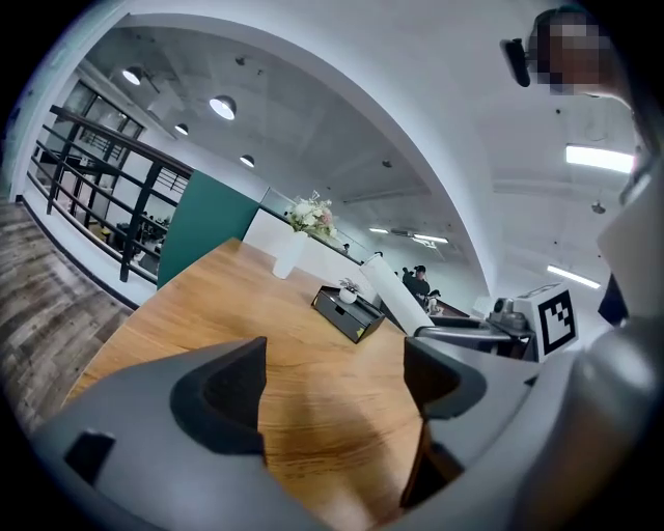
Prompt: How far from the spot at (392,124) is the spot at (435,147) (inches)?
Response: 23.2 inches

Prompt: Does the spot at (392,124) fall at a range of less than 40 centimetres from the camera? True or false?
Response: False

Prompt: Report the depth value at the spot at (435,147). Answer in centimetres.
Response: 122.6 centimetres

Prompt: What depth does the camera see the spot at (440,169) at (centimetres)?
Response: 130.0 centimetres

